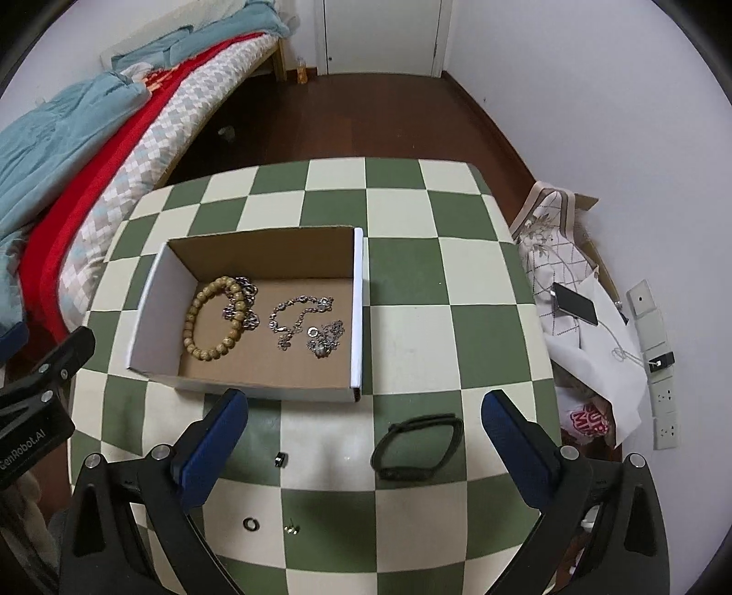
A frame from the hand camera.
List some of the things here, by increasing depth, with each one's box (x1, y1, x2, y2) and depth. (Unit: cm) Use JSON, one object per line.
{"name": "black ring", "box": [243, 517, 260, 532], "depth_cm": 17.2}
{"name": "black bracelet", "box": [371, 413, 463, 481], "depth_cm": 19.7}
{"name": "wooden bead bracelet", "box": [183, 276, 258, 361], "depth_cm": 24.0}
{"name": "silver chain bracelet", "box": [307, 320, 344, 359], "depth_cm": 24.1}
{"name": "cardboard box", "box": [126, 227, 363, 402], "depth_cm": 24.7}
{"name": "silver chain bracelet", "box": [222, 276, 260, 330], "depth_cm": 24.7}
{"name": "silver chain bracelet", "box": [269, 295, 334, 351], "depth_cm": 25.5}
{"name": "black smartphone", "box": [552, 282, 598, 326], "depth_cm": 53.2}

